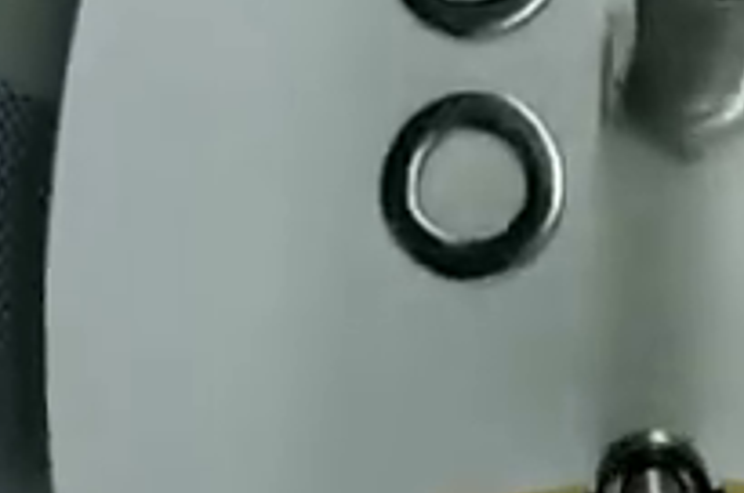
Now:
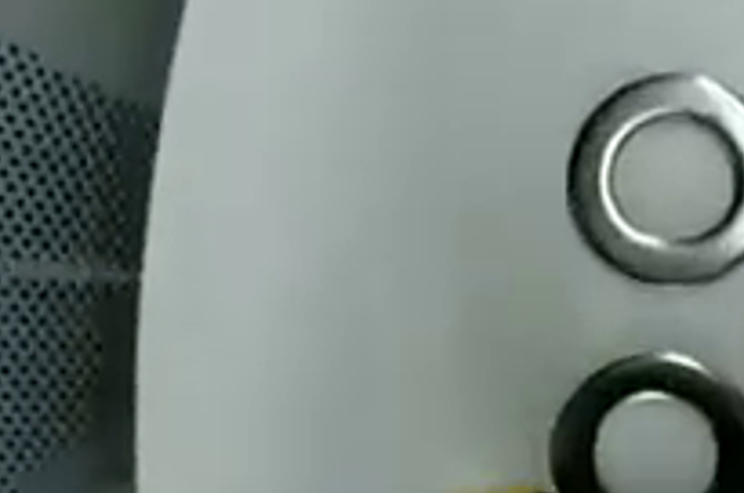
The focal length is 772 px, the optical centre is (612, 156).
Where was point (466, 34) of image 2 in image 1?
out of view
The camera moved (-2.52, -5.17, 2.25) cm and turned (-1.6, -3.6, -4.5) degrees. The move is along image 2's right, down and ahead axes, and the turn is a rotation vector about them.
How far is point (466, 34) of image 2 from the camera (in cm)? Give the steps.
Match in image 1: out of view, so can't triangulate
Estimated depth ≈ 14.2 cm
